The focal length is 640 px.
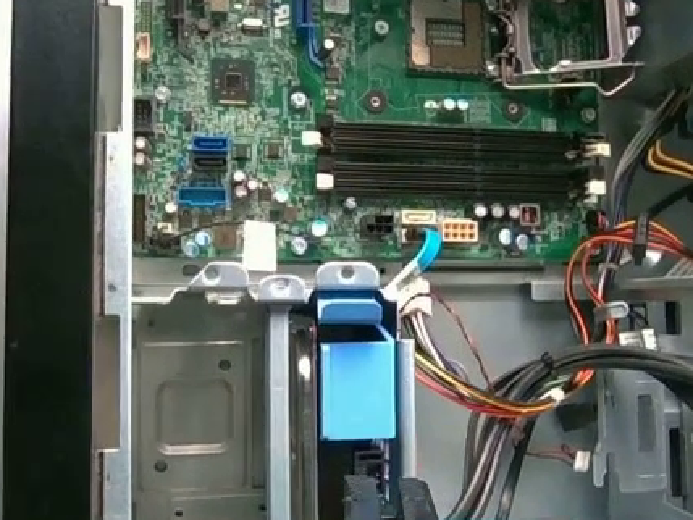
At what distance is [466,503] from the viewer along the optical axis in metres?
0.268

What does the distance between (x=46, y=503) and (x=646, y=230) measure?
0.281 metres

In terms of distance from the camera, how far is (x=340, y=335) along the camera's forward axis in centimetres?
17.6

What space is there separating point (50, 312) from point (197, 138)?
17.4 centimetres

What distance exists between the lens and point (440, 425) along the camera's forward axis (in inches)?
13.37

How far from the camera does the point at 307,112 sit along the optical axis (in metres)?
0.322

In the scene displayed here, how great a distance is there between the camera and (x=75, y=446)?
5.61 inches

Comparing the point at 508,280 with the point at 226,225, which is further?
the point at 508,280

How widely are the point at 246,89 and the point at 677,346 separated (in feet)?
0.783

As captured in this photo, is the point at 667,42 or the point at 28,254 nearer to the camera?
the point at 28,254

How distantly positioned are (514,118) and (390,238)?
0.096m

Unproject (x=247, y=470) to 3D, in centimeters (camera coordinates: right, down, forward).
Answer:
(-4.9, 10.6, 31.8)

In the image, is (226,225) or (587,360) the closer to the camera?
(587,360)

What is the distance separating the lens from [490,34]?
34.3 centimetres

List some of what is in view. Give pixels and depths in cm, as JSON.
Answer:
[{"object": "disk", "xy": [359, 377], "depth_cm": 17.4}]

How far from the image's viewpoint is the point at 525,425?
1.140 feet

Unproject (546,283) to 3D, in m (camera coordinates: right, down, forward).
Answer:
(0.108, 0.013, 0.346)

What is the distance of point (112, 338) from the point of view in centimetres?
15.3
